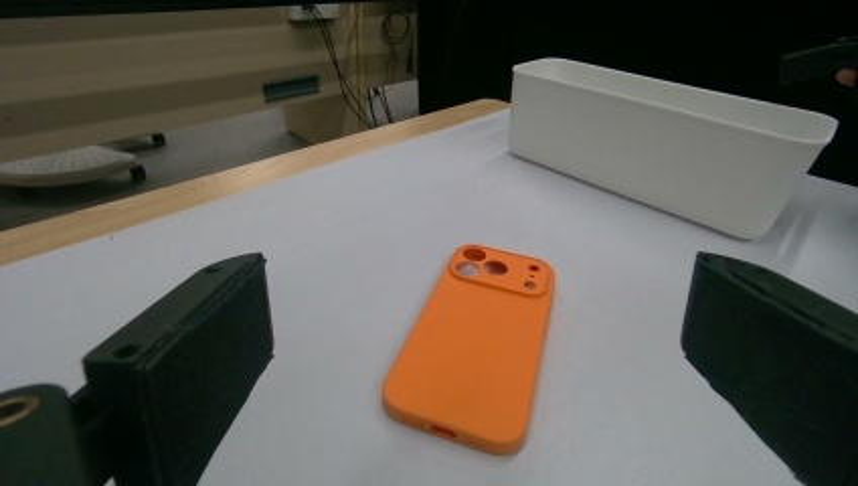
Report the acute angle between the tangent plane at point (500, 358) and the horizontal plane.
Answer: 0 deg
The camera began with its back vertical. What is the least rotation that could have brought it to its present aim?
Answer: 34 deg
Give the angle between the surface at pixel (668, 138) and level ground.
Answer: 87 deg
